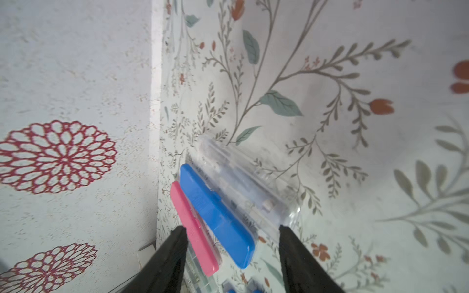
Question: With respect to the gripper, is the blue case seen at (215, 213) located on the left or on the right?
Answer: left

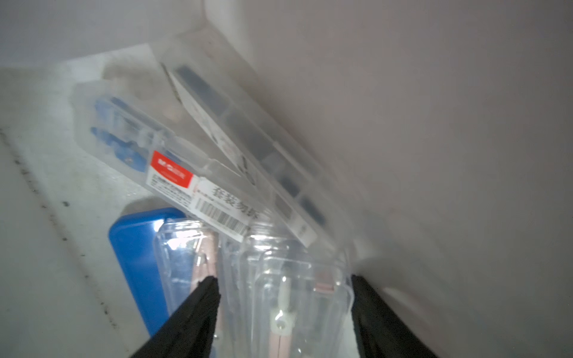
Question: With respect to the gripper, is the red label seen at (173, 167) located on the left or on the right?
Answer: left

